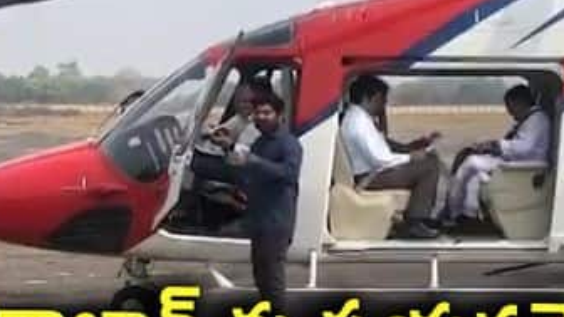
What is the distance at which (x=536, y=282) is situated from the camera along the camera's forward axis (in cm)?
933

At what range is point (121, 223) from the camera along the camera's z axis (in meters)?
7.64

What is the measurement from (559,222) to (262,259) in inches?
78.8

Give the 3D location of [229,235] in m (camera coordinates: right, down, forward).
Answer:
(-0.34, 0.51, 7.55)

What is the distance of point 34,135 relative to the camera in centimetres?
5115

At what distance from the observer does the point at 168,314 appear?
775 cm

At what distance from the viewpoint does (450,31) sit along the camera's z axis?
7236 mm

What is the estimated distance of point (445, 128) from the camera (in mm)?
7878

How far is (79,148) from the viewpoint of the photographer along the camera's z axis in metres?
7.92

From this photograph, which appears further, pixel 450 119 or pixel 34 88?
pixel 34 88

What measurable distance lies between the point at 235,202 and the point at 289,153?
95 centimetres

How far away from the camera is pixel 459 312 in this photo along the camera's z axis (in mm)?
8175

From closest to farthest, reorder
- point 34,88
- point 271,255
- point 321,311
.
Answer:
point 271,255, point 321,311, point 34,88

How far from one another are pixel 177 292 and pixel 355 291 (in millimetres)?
1406

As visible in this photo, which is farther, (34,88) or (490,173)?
(34,88)

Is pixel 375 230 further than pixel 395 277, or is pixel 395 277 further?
pixel 395 277

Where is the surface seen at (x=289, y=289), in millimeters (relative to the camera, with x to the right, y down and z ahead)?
(57, 879, 7585)

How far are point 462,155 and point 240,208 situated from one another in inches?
62.8

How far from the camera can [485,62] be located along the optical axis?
7283 millimetres

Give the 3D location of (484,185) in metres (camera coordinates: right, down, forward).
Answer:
(1.39, 0.19, 7.58)

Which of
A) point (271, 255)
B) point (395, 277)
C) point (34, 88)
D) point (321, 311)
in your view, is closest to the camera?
point (271, 255)

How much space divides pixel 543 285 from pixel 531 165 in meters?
1.94

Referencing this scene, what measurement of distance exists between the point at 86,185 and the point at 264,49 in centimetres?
148
